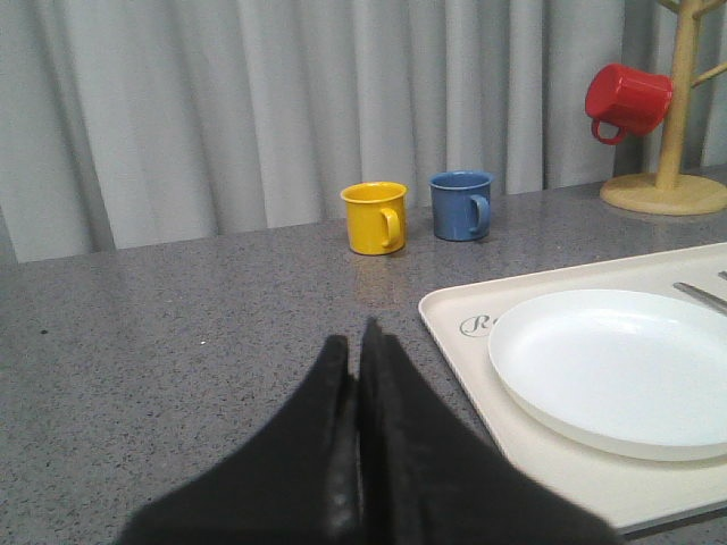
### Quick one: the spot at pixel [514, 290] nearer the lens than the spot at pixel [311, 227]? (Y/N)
Y

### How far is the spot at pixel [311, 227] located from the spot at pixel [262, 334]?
Roughly 0.286 m

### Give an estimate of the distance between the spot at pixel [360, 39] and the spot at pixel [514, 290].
Roughly 0.379 m

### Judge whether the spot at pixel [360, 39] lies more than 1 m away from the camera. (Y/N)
N

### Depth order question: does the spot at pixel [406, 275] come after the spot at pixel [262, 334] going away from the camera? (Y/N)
Y

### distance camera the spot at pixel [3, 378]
Roughly 0.465 m

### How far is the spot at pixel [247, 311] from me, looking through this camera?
Roughly 0.543 m

